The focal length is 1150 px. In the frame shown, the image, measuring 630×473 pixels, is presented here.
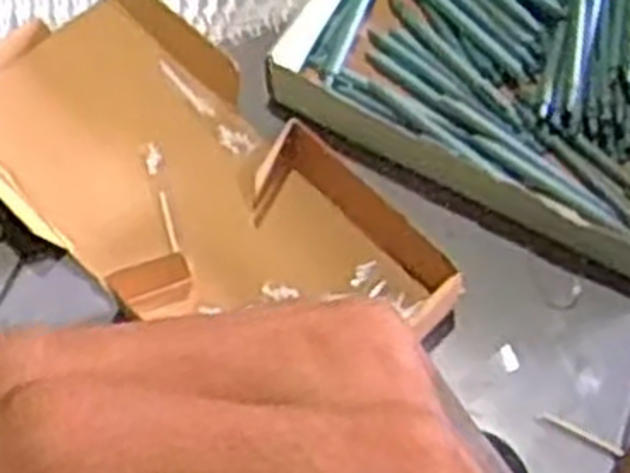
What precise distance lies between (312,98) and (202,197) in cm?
10.1

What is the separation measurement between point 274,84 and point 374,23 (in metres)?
0.093

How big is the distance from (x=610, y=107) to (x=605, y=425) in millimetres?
214

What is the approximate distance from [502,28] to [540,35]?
0.027m

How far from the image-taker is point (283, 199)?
2.501 feet

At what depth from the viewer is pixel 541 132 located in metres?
0.774

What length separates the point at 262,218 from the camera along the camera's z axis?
0.770 m

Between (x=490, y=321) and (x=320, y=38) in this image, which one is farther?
(x=320, y=38)

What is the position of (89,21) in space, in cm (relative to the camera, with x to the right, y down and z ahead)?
(-15.9, -15.2, 80.9)

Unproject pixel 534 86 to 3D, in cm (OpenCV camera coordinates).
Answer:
(15.1, -10.3, 78.5)

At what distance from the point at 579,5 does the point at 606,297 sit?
0.682 ft

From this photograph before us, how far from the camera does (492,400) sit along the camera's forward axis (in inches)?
27.78

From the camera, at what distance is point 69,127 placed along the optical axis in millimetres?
792

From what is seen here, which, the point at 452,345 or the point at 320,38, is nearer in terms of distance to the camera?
the point at 452,345

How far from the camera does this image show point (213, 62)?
80.3cm

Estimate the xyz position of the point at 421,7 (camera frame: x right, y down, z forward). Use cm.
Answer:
(7.7, -16.5, 82.4)

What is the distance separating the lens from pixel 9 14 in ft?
2.802

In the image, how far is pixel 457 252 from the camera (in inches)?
28.63

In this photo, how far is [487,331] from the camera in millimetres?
720

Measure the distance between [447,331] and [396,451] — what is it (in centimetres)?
58.4
